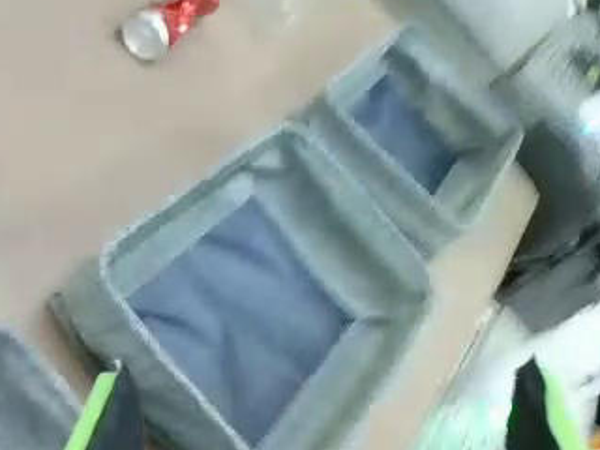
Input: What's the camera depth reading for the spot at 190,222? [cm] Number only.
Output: 57.8
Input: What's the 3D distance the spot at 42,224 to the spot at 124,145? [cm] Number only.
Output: 12.1
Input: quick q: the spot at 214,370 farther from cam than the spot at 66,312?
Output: Yep.
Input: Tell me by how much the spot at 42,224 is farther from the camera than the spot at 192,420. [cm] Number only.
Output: 7.1
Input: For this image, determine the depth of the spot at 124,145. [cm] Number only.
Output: 58.7
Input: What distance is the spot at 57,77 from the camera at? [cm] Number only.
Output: 57.5
